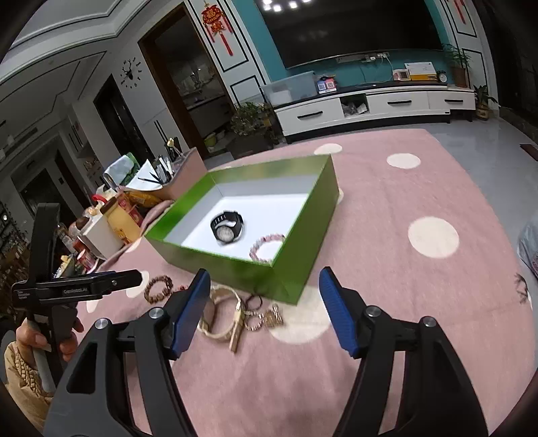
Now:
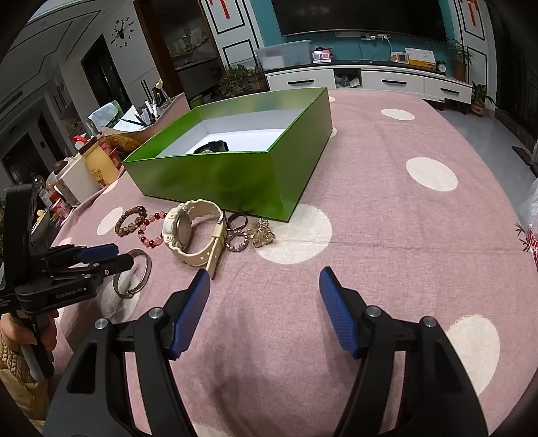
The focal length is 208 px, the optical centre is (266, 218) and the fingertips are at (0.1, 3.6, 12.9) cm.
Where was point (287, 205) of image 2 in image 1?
[295, 289]
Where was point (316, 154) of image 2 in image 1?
[323, 229]
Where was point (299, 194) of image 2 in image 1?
[306, 275]
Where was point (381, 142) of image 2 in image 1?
[386, 204]
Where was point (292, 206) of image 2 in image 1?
[300, 288]
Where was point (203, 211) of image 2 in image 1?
[224, 293]
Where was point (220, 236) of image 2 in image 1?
[239, 319]
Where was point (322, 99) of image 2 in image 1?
[327, 170]
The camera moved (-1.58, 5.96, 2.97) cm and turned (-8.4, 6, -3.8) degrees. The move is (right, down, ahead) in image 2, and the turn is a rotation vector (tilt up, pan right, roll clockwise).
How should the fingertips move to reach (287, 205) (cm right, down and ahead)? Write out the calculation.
Same point in image 1: (295, 289)
Lens distortion: too large to triangulate
Depth by eye ≈ 18.3 cm
Right of the camera = (x - centre x) · depth / focal length = (287 - 266) · 18.3 / 208 = 1.8 cm
Down from the camera = (y - centre y) · depth / focal length = (205 - 218) · 18.3 / 208 = -1.1 cm
Offset = (right, down, depth) - fingertips = (1.8, -1.1, 18.3) - (0.1, 3.6, 12.9) = (1.7, -4.7, 5.4) cm
If I closed now, would that point be between the fingertips? no
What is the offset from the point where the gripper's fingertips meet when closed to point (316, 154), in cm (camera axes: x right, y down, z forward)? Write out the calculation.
Same point in image 1: (323, 229)
Lens distortion: too large to triangulate
Depth by eye ≈ 23.5 cm
Right of the camera ≈ 6.0 cm
Down from the camera ≈ -7.7 cm
Offset = (right, down, depth) - fingertips = (6.0, -7.7, 23.5) - (0.1, 3.6, 12.9) = (5.9, -11.3, 10.6) cm
If I closed now, would that point be between the fingertips? no
